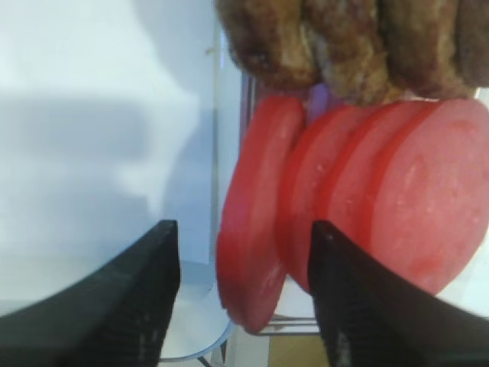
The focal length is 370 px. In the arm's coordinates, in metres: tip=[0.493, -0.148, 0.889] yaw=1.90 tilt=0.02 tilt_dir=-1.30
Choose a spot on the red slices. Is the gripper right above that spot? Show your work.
Red slices: at (256, 222)
Spot straight below the gripper: (245, 275)
Gap right in the image ≈ 0.003 m
Gap up in the image ≈ 0.024 m
Image right, in the arm's axes = (cos(yaw), sin(yaw)) = (cos(1.90), sin(1.90)) = (-0.323, 0.946)
Image up, in the arm's axes = (-sin(yaw), cos(yaw)) = (-0.946, -0.323)
Move = gap right × image right + gap up × image up = 0.003 × (-0.323, 0.946) + 0.024 × (-0.946, -0.323) = (-0.024, -0.005) m
Target = tip + move = (0.493, -0.148) + (-0.024, -0.005) = (0.469, -0.153) m
Length of the move = √((-0.024)² + (-0.005)²) = 0.025 m
Lined up (within 0.02 m)? 0.025 ≥ 0.02, so no
